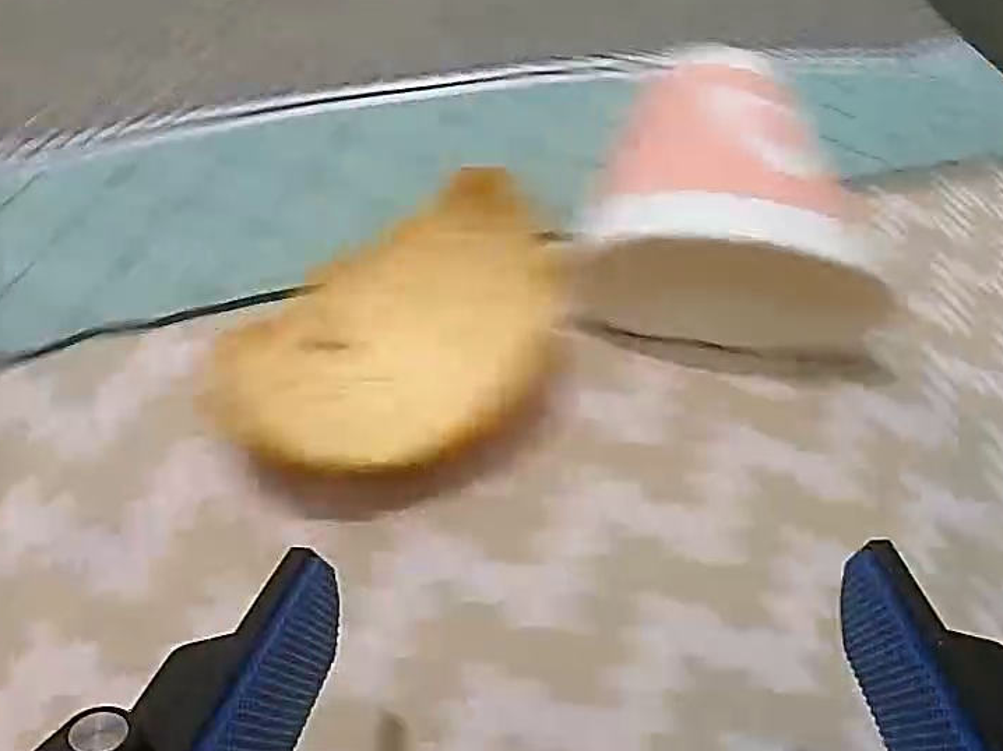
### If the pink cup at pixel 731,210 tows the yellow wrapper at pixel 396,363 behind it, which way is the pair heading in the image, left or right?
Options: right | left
right

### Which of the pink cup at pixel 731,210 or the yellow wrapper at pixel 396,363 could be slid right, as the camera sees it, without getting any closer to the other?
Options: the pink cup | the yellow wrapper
the pink cup

